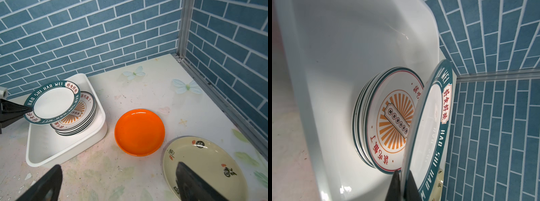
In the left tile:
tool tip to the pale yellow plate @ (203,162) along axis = 0.125 meters.
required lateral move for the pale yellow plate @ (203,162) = Right.
